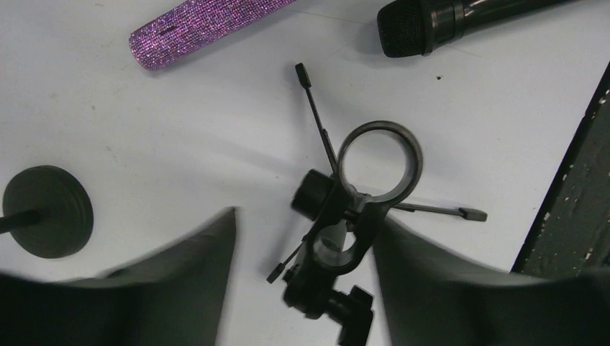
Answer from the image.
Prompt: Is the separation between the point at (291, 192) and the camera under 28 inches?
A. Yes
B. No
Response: A

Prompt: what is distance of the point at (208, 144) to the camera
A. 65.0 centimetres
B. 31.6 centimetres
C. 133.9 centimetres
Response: B

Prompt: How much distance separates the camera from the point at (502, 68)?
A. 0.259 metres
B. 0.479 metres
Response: A

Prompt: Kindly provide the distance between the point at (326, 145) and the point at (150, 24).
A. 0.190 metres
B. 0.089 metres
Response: A

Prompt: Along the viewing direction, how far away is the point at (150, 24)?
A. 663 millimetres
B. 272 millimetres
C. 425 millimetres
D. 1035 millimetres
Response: B

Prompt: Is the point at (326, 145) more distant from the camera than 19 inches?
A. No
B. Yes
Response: A

